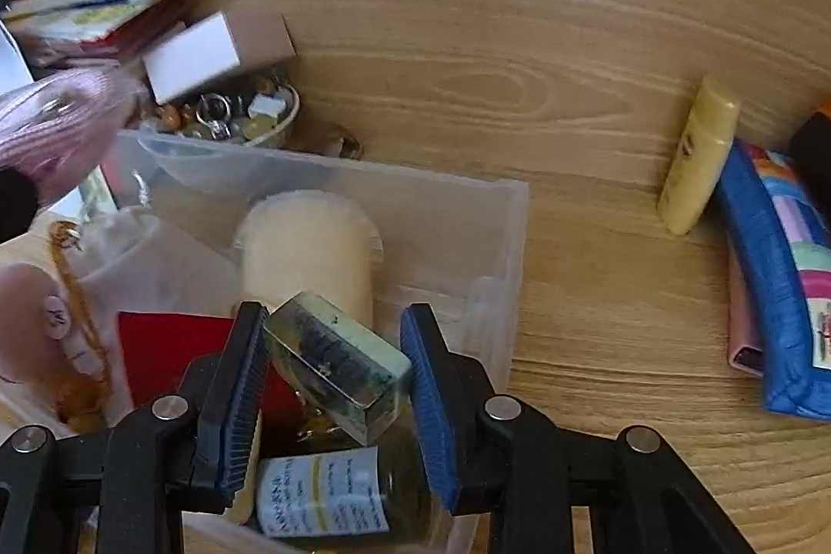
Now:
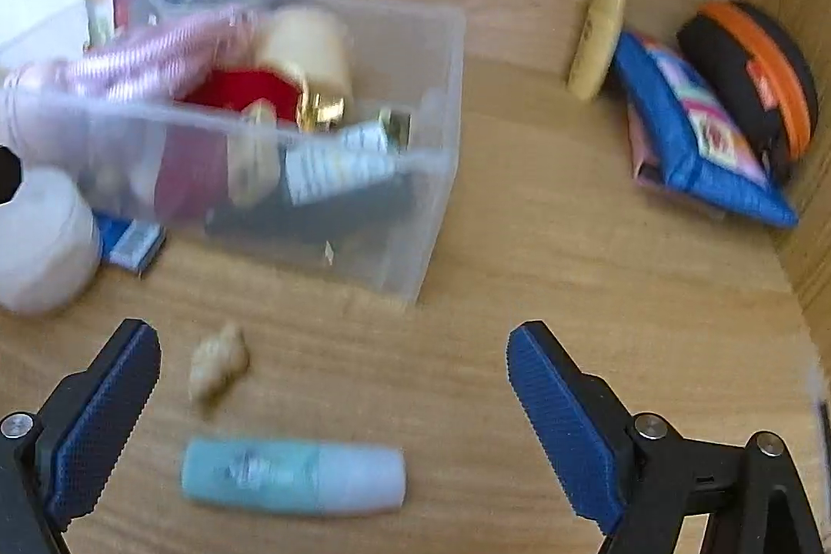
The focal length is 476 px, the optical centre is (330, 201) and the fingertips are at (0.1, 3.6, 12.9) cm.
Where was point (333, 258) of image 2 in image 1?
out of view
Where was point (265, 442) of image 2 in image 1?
out of view
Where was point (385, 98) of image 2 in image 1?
[425, 283]
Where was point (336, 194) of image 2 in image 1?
[316, 536]
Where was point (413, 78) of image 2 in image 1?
[461, 260]
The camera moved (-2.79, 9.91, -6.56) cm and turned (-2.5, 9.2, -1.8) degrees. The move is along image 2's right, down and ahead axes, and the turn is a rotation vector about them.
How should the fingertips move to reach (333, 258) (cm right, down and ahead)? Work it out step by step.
In image 1: out of view, so can't triangulate
Depth ≈ 19.9 cm
Right of the camera = (x - centre x) * depth / focal length = (333 - 330) * 19.9 / 476 = 0.1 cm
Down from the camera = (y - centre y) * depth / focal length = (258 - 201) * 19.9 / 476 = 2.4 cm
Offset = (right, down, depth) - fingertips = (0.1, 2.4, 19.9) - (0.1, 3.6, 12.9) = (0.0, -1.2, 7.0) cm
If I closed now, would that point be between the fingertips? no
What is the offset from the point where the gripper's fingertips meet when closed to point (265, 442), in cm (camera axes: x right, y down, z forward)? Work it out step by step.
In image 1: out of view, so can't triangulate
Depth ≈ 14.1 cm
Right of the camera ≈ -2.1 cm
Down from the camera ≈ 7.9 cm
Offset = (right, down, depth) - fingertips = (-2.1, 7.9, 14.1) - (0.1, 3.6, 12.9) = (-2.2, 4.3, 1.2) cm
If I closed now, would that point be between the fingertips? no
